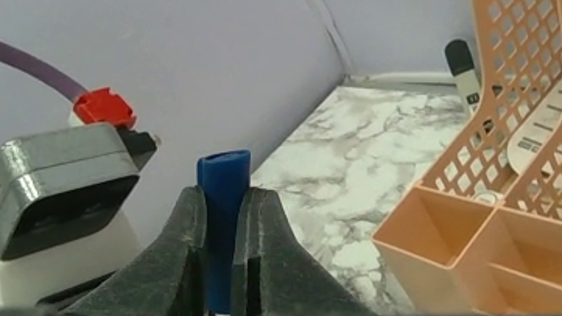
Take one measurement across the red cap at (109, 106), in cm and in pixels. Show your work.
Physical size ≈ 2.0 cm
Edges: (75, 103), (131, 109)
Size in pixels = √((131 - 75)² + (109 - 103)²) = 56 px
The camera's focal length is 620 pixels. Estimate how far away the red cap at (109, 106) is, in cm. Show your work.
Depth = focal length × physical size / size in pixels = 620 × 2.0 / 56 = 22.1 cm
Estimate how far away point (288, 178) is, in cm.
80.0
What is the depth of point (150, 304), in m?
0.079
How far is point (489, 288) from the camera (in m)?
0.449
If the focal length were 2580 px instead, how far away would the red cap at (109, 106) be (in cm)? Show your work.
Depth = focal length × physical size / size in pixels = 2580 × 2.0 / 56 = 92.1 cm
